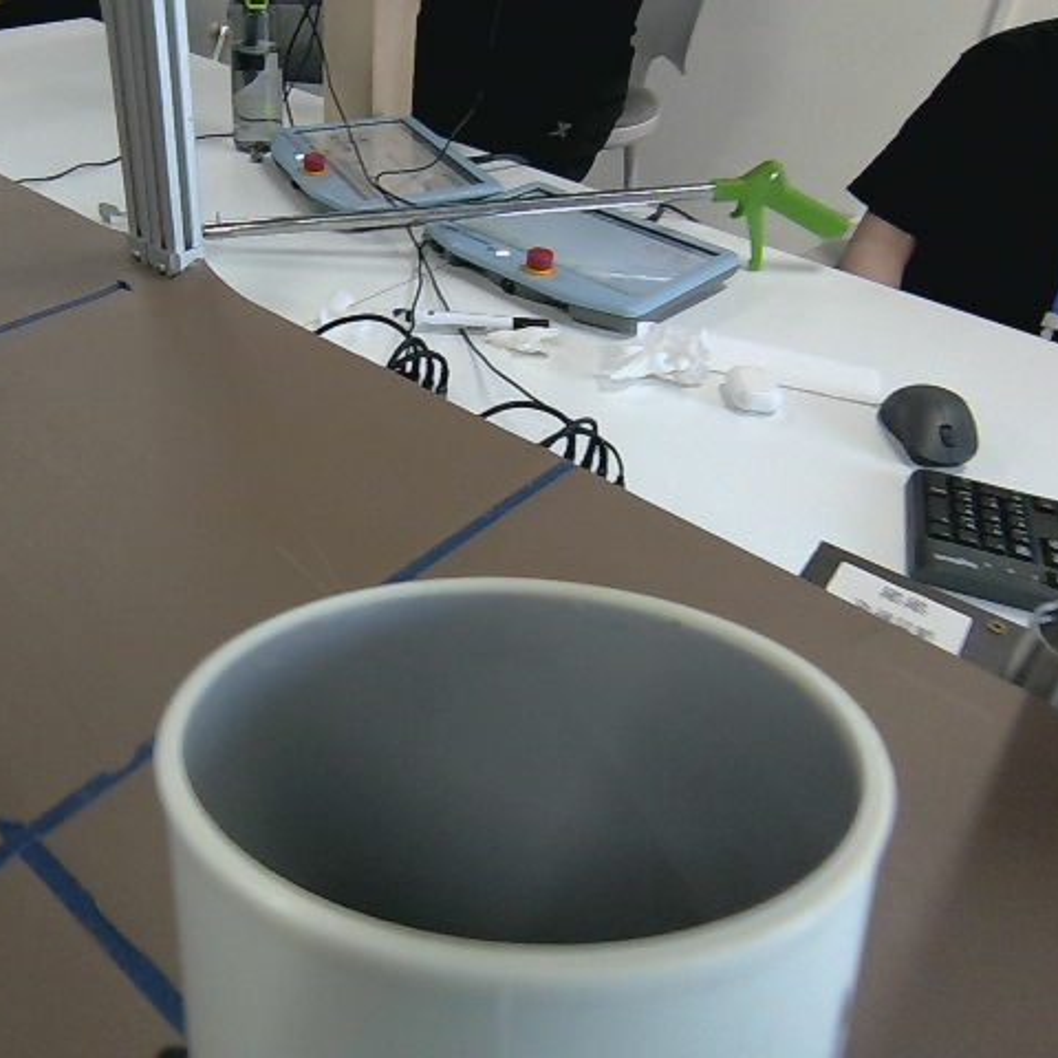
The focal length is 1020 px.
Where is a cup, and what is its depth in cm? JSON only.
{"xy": [490, 816], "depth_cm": 15.4}
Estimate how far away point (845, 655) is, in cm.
54.1
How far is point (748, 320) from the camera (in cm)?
107.4
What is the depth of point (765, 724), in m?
0.126
